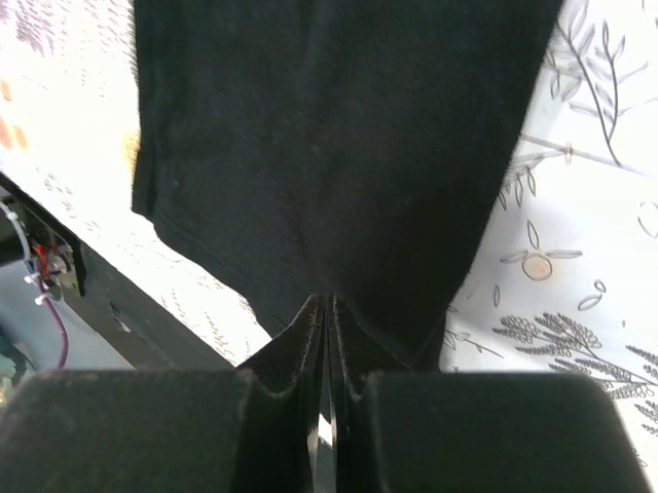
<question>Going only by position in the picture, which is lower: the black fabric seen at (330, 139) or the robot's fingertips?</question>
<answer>the robot's fingertips</answer>
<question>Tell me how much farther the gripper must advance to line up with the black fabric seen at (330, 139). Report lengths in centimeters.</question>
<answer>~6.0 centimetres</answer>
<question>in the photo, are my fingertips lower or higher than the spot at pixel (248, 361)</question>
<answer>higher</answer>
